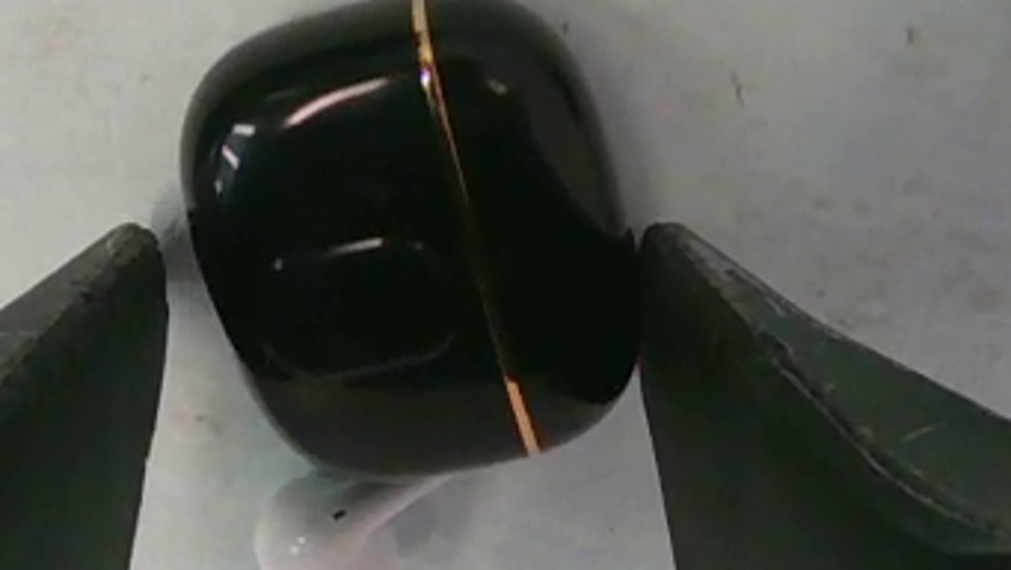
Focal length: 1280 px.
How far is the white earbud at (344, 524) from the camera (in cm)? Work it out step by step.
Real span: about 1.7 cm
Edges: (278, 490), (396, 552)
Span in pixels = sqrt((396 - 278)^2 + (552 - 490)^2) = 133 px
Distance from the camera = focal length * real span / span in pixels = 1280 * 1.7 / 133 = 16.4 cm
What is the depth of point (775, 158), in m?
0.146
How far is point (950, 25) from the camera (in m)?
0.140
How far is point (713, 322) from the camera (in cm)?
11.1
